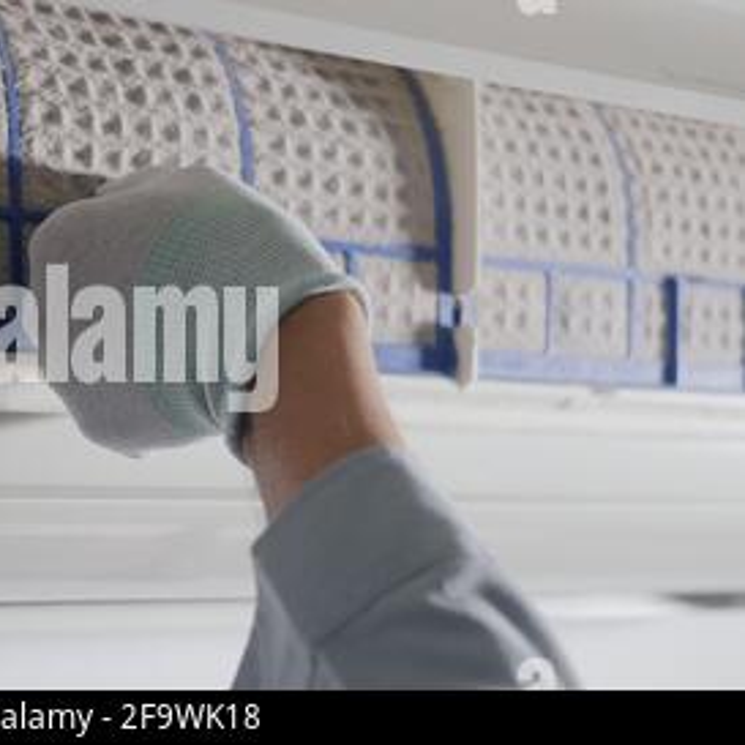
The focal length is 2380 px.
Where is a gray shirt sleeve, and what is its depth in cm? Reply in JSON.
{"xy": [388, 593], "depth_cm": 87.8}
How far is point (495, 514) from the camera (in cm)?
114.4
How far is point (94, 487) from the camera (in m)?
1.024
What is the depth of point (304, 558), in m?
0.899
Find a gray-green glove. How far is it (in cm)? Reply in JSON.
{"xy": [186, 260], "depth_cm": 94.9}
